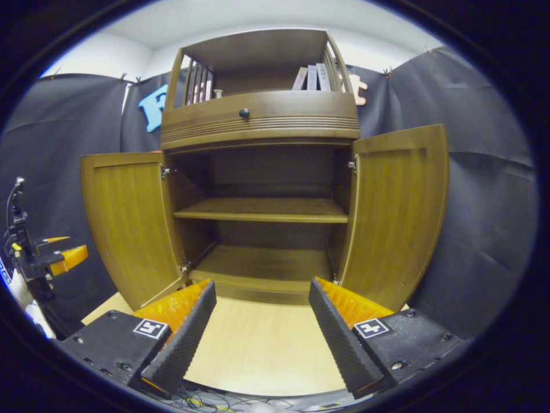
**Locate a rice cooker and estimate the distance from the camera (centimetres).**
I'd need a view that shows the rice cooker, and this one doesn't.

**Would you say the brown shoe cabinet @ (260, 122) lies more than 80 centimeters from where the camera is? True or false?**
False.

